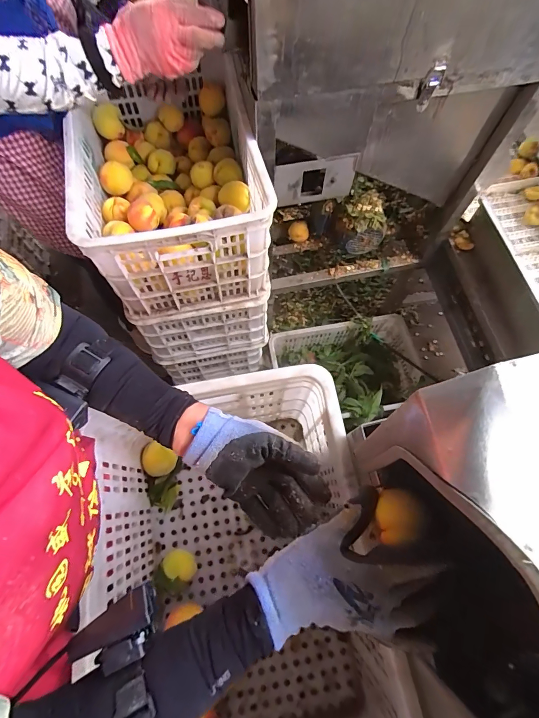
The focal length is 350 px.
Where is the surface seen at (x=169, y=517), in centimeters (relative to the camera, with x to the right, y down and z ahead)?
(-19.2, 30.6, 67.8)

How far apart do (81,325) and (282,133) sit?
0.558 m

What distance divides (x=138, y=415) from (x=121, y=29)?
1.729 ft

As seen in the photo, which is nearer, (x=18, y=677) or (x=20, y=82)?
(x=18, y=677)

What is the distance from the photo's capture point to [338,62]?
570mm

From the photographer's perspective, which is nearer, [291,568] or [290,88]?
[291,568]

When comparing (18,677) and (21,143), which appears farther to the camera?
(21,143)

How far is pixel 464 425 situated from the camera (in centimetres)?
19.2

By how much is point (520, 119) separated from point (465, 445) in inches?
37.21

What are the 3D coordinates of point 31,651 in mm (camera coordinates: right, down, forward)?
(-167, 206, 248)

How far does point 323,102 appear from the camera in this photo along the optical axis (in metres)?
0.628

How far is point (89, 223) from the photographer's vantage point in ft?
2.131

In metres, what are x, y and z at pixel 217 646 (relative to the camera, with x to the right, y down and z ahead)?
(-0.042, 0.230, 0.282)

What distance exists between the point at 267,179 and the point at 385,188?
33.11 inches

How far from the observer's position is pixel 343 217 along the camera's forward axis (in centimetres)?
111.3

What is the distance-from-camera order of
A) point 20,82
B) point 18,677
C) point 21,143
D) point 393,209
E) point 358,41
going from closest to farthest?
1. point 18,677
2. point 20,82
3. point 358,41
4. point 21,143
5. point 393,209

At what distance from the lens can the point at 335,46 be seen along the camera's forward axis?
1.796ft

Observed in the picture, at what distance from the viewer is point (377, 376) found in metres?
1.457

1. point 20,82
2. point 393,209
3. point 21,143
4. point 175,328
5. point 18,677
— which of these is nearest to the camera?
point 18,677

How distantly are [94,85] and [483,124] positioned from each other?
0.791 m

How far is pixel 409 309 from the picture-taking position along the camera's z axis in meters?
1.715

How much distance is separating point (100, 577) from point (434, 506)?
41.0cm

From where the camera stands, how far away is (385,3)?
510mm
